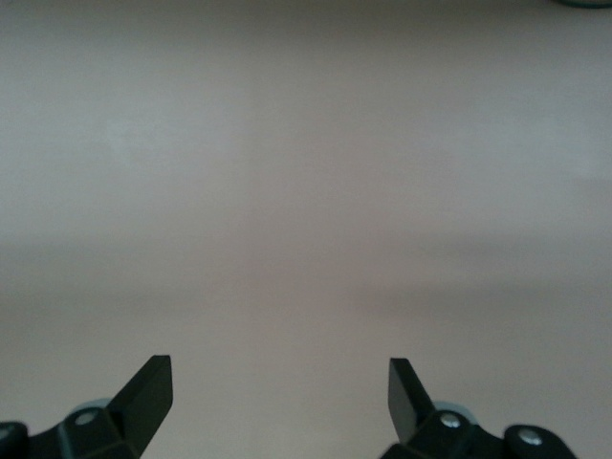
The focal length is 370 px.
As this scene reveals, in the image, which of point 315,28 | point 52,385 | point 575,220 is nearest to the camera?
point 315,28

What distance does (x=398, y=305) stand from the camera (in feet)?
1.823

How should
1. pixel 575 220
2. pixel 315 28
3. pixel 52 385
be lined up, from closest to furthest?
pixel 315 28
pixel 575 220
pixel 52 385

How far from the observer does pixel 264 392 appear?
58.2cm

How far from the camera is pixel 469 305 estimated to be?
55.4 centimetres

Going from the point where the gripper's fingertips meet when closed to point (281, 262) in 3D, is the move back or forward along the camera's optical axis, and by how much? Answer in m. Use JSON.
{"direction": "forward", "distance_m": 0.384}

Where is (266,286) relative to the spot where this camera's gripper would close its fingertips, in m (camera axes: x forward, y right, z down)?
(0.390, -0.052, 0.023)

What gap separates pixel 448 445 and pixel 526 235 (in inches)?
20.75

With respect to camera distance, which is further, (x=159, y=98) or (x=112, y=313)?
(x=112, y=313)

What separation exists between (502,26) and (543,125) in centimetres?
14.6

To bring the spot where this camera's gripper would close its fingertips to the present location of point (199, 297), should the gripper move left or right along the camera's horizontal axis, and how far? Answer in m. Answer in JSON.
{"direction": "left", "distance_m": 0.154}

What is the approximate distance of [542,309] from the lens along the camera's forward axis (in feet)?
1.813

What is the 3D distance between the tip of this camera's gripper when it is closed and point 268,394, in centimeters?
46.6

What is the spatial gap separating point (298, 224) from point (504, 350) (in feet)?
1.215

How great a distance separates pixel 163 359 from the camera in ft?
0.463

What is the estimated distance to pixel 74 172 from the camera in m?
0.534

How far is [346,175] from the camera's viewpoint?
52.7 cm

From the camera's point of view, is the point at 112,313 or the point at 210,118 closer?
the point at 210,118

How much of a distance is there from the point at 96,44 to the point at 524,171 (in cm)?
62.5

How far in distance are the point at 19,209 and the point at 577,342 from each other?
0.863 m

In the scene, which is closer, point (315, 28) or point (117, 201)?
point (315, 28)

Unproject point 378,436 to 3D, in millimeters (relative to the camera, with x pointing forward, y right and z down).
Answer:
(590, 112, 330)

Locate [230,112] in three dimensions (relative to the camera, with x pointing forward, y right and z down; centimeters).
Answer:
(51.7, -10.8, -16.6)

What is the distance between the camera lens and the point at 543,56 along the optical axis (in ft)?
1.635

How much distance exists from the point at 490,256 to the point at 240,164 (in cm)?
38.8

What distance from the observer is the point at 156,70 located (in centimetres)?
51.0

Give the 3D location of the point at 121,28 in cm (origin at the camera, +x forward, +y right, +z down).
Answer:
(50.2, -25.5, -27.8)
